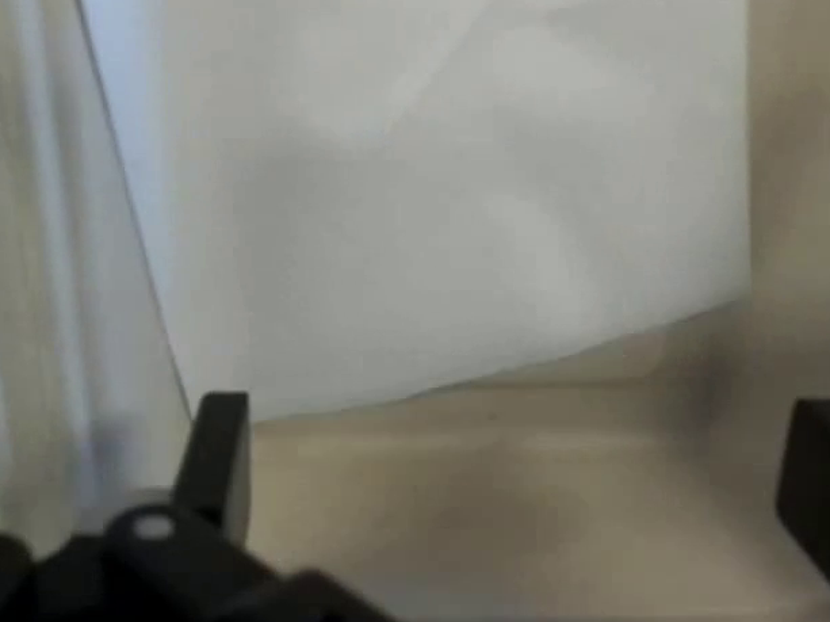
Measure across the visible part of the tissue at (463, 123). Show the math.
Physical size ≈ 11.3 cm
Endpoints: (115, 127), (746, 121)
Apparent size = √((746 − 115)² + (127 − 121)²) = 631 px
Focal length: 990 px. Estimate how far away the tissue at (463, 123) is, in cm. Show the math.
Depth = focal length × physical size ÷ apparent size = 990 × 11.3 ÷ 631 = 17.7 cm
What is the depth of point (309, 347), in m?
0.197
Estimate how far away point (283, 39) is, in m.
0.170
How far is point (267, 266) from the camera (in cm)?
19.0
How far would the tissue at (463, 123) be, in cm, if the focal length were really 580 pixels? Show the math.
Depth = focal length × physical size ÷ apparent size = 580 × 11.3 ÷ 631 = 10.4 cm
